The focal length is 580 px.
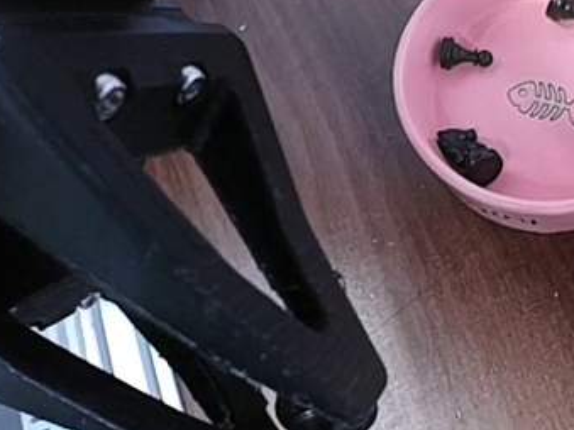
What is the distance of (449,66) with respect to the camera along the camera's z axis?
0.256 meters

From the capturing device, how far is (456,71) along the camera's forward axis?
0.257 metres

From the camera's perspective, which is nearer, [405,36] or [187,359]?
[187,359]

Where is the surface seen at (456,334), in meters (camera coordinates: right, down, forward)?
(0.072, 0.051, 0.234)

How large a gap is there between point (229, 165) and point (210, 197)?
0.679 feet

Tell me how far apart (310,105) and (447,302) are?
0.128 m

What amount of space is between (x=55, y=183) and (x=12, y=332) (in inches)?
1.66

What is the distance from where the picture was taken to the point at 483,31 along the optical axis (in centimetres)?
25.7

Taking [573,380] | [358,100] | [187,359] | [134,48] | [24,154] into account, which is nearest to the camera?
[24,154]

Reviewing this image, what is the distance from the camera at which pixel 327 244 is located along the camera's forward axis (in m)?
0.274

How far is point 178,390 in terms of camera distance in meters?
0.288

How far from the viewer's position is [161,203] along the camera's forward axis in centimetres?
7.8

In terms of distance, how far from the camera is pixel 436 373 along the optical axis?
0.233 m

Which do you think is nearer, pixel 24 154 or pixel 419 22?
pixel 24 154

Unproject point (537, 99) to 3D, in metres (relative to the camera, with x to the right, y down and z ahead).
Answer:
(0.111, -0.052, 0.237)

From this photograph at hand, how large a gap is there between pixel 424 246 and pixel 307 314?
0.165 meters

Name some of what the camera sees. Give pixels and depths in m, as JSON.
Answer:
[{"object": "pink cat-eared bowl", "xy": [532, 209], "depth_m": 0.196}]

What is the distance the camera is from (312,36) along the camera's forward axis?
1.040ft
